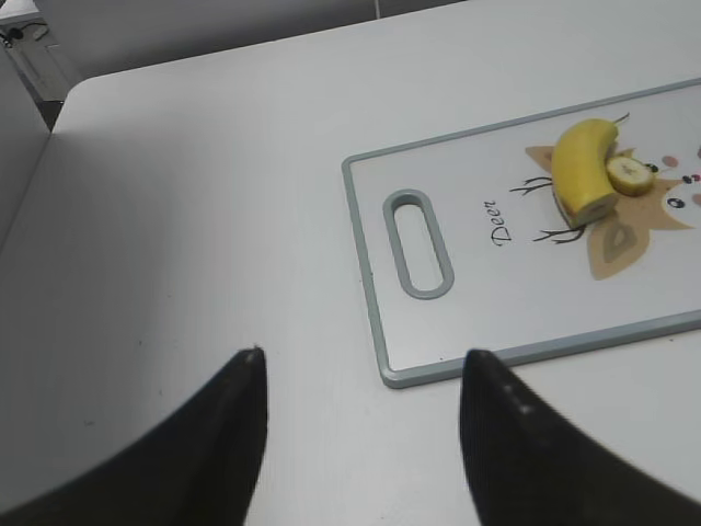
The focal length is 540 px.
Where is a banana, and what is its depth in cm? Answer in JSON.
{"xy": [585, 194], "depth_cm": 37.4}
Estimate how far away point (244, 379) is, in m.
0.101
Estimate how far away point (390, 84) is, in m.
0.540
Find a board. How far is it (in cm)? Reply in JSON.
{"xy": [519, 285], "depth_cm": 36.9}
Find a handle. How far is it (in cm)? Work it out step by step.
Position in the image: (408, 196)
Endpoints: (392, 252), (442, 237)
Apparent span = √((442 - 392)² + (252 - 237)²) = 52 px
Real span ≈ 3.9 cm
Distance = focal length · real span / apparent span = 540 · 3.9 / 52 = 40.5 cm
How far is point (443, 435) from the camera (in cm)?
31.9
